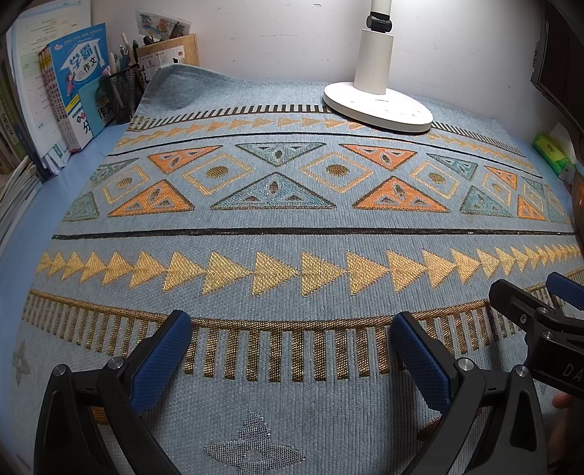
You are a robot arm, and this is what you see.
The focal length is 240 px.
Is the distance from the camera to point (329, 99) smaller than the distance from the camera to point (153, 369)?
no

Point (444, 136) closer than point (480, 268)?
no

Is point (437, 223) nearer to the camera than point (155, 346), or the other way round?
point (155, 346)

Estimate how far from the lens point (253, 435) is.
about 7.5 centimeters

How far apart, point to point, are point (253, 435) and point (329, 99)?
about 31.8 centimeters

